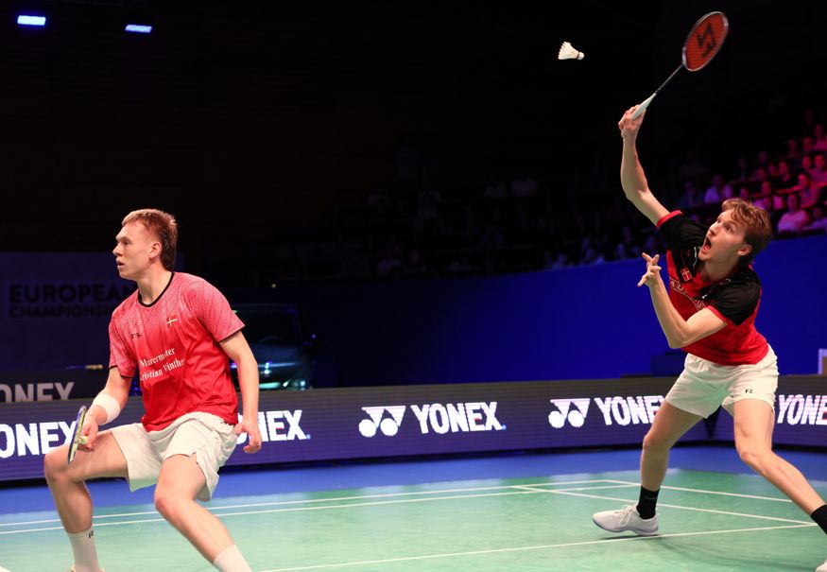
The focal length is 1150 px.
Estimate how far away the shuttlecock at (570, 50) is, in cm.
634.8
